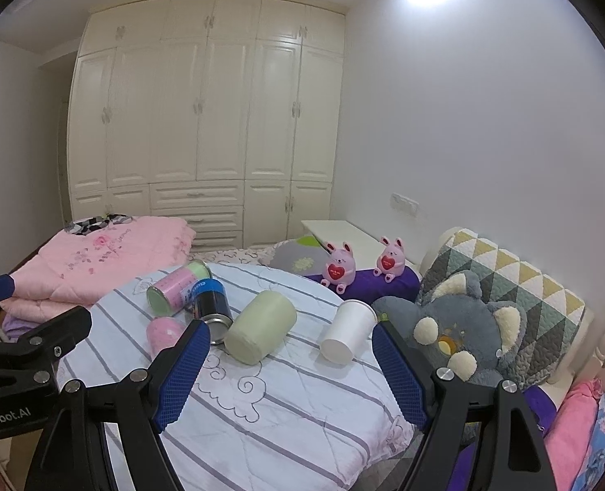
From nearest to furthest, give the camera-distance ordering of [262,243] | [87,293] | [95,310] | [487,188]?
[95,310], [87,293], [487,188], [262,243]

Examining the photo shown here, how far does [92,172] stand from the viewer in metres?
1.476

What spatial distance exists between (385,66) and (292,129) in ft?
3.060

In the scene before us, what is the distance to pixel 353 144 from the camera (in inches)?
73.15

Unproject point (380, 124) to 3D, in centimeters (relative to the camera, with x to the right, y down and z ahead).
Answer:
(52.9, -81.8, 151.8)

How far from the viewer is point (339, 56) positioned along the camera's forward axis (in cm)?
179.5

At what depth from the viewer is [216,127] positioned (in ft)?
5.727

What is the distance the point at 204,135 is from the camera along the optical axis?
173.7 centimetres

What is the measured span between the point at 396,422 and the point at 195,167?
2.011 metres

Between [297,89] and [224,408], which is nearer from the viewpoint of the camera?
[224,408]

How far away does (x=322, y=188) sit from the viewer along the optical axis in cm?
222.6

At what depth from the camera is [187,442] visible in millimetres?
195

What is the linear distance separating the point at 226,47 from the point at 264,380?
220.4 cm

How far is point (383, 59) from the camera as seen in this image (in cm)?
133.7

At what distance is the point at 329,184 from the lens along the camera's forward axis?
2235 millimetres

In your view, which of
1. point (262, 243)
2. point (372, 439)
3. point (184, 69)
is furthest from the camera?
point (262, 243)

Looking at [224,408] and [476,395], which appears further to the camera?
[224,408]

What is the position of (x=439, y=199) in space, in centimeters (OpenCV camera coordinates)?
(69.0, -23.9, 113.2)

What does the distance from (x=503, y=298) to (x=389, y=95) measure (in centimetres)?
137.0

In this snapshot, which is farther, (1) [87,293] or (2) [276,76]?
(2) [276,76]

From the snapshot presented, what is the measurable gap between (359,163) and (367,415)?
1.789 metres

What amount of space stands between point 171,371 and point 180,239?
4.449 ft

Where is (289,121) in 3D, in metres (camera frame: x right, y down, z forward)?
(-0.097, -1.029, 1.919)
